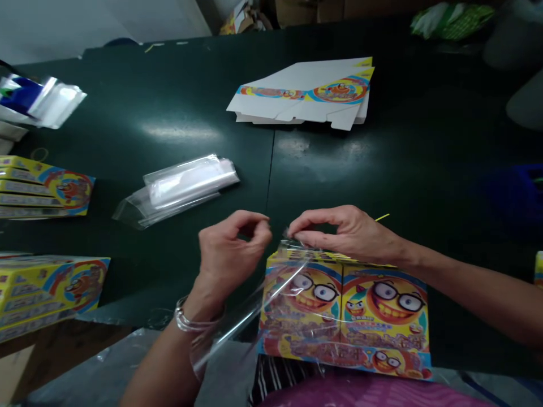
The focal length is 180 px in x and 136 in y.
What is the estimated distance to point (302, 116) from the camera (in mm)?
450

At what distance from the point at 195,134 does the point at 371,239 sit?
57.6 centimetres

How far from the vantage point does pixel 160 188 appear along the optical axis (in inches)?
18.49

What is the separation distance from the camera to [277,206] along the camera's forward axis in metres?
0.43

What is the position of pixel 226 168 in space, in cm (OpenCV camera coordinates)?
(-11.1, -11.5, 44.7)

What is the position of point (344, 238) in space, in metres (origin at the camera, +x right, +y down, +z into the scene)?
(0.071, 0.045, 0.168)

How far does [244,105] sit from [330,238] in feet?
1.72

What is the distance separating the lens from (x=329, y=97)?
17.55 inches

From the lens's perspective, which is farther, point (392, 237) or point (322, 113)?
point (322, 113)

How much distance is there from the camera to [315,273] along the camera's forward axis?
0.753 ft

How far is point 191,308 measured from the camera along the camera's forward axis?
0.615 feet

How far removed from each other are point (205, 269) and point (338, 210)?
158 millimetres

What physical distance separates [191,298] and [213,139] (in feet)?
1.65

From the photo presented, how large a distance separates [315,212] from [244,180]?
316 mm

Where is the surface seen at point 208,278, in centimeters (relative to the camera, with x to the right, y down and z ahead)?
(-6.3, 10.0, 18.1)

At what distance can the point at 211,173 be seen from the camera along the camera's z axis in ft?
1.48

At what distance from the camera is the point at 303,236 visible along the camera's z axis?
19.0 centimetres

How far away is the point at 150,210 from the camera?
0.48 metres

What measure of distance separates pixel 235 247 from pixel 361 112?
50.5 cm
